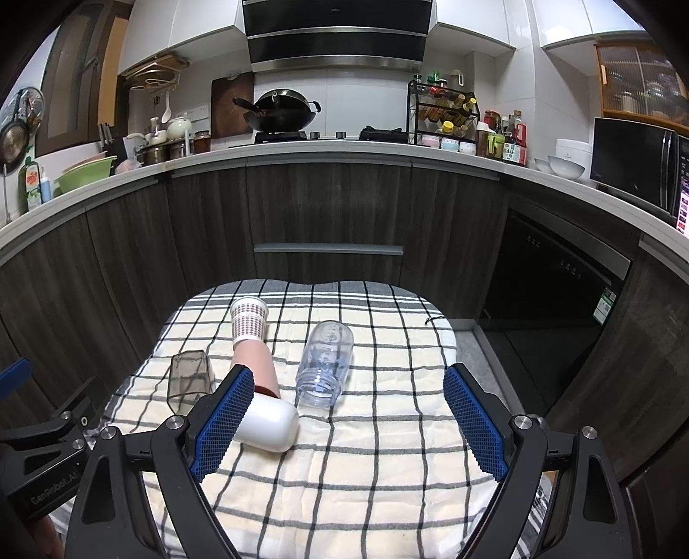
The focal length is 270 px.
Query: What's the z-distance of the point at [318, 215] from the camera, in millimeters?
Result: 943 millimeters
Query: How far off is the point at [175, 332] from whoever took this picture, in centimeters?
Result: 45.9 centimeters
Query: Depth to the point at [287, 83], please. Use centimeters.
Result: 108.7 centimeters
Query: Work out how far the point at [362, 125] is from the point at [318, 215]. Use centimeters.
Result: 72.2 centimeters
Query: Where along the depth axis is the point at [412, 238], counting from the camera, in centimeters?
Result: 98.4 centimeters
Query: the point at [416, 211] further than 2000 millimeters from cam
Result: No
